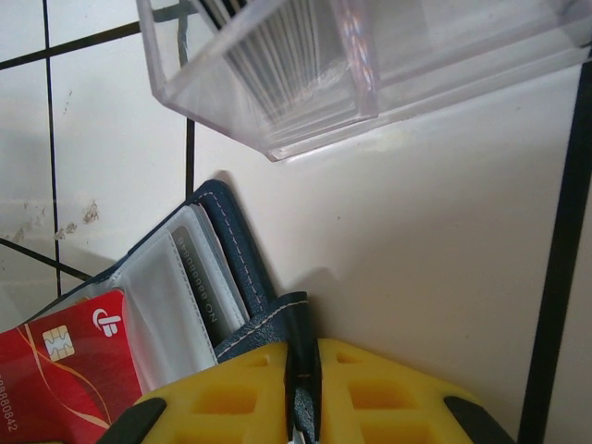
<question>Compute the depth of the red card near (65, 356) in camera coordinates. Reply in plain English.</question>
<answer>Close to 12.9 centimetres.</answer>
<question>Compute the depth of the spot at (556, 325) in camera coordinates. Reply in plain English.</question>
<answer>Close to 6.5 centimetres.</answer>
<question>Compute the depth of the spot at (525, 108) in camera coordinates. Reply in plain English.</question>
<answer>Close to 6.5 centimetres.</answer>
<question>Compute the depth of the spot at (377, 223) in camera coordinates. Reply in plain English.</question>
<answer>Close to 8.3 centimetres.</answer>
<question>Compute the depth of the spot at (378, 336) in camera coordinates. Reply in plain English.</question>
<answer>Close to 8.5 centimetres.</answer>
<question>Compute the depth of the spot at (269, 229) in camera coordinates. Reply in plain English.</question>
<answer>Close to 10.1 centimetres.</answer>
